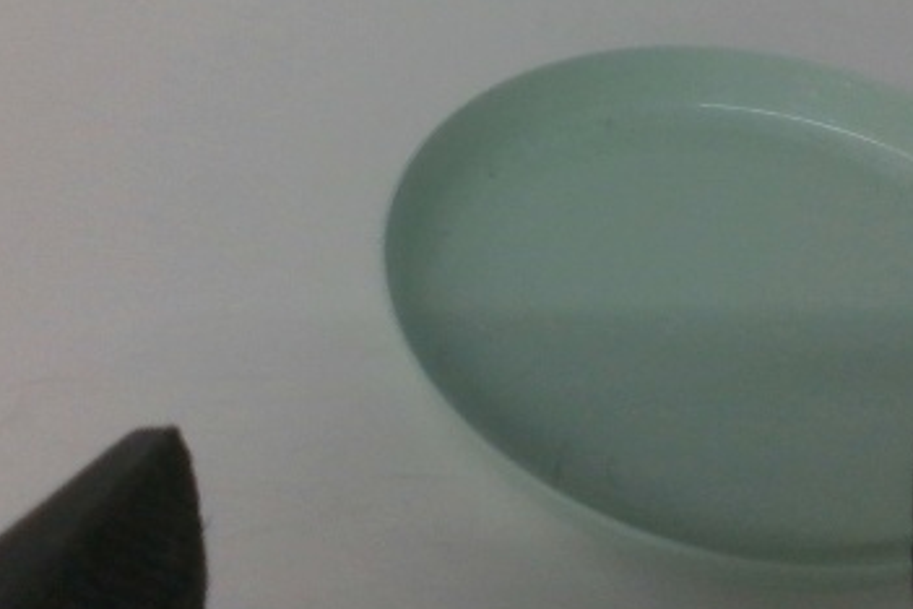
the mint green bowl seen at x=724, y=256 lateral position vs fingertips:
right: 48 mm
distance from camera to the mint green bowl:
316 mm
